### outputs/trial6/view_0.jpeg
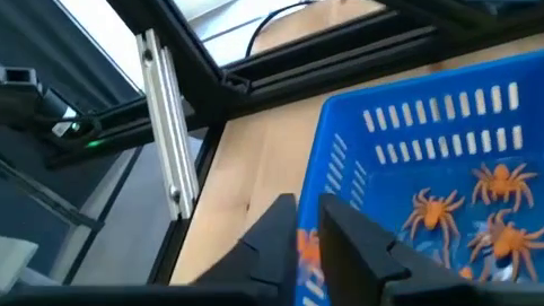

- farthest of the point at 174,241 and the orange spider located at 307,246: The point at 174,241
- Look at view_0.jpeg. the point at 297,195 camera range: 251 millimeters
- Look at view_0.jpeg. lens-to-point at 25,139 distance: 451 millimeters
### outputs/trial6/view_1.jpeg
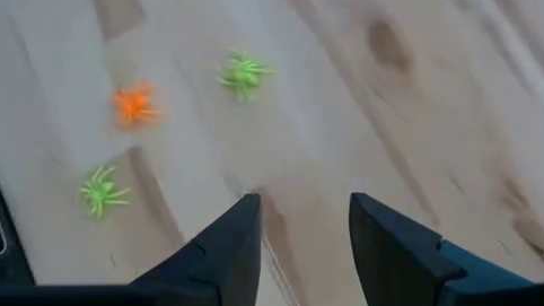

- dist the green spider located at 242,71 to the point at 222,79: 13 millimeters
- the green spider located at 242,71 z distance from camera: 216 millimeters
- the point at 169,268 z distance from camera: 63 millimeters
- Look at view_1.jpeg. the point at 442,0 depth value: 206 millimeters
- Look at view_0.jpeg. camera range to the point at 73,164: 466 millimeters
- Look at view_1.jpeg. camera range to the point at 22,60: 239 millimeters
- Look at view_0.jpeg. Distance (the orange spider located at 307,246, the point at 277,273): 102 millimeters
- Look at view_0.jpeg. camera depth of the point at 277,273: 62 millimeters
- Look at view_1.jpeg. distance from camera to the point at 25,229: 227 millimeters
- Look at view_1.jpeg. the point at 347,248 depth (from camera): 200 millimeters
